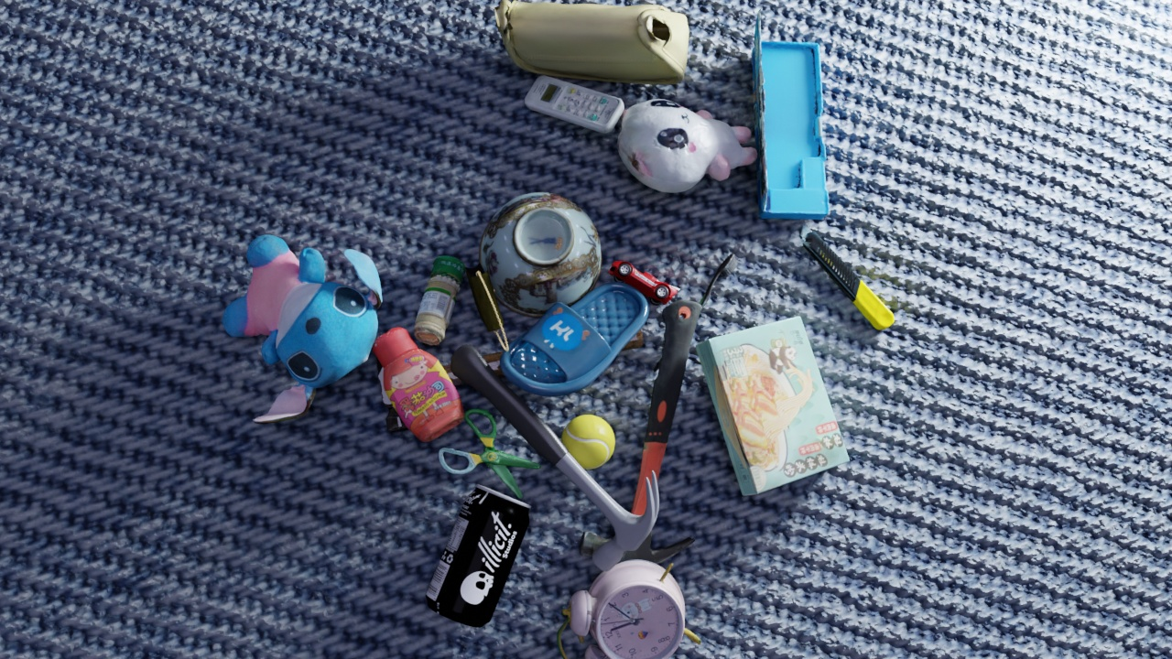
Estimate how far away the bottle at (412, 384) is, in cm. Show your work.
Edge pixels: (379, 335), (450, 430)
Real size parallel to the image plane ≈ 13.8 cm
Apparent size = √((450 - 379)² + (430 - 335)²) = 119 px
Focal length ≈ 840 px
Depth = focal length × real size / apparent size = 840 × 13.8 / 119 = 97.4 cm
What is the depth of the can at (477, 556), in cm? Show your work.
Edge pixels: (504, 493), (451, 620)
Real size parallel to the image plane ≈ 15.8 cm
Apparent size = √((504 - 451)² + (620 - 493)²) = 138 px
Depth = focal length × real size / apparent size = 840 × 15.8 / 138 = 96.2 cm
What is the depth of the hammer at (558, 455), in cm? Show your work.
Edge pixels: (463, 345), (621, 559)
Real size parallel to the image plane ≈ 30.9 cm
Apparent size = √((621 - 463)² + (559 - 345)²) = 266 px
Depth = focal length × real size / apparent size = 840 × 30.9 / 266 = 97.6 cm
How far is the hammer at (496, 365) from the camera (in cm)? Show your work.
Edge pixels: (385, 419), (640, 330)
Real size parallel to the image plane ≈ 33.5 cm
Apparent size = √((640 - 385)² + (419 - 330)²) = 270 px
Depth = focal length × real size / apparent size = 840 × 33.5 / 270 = 104.2 cm
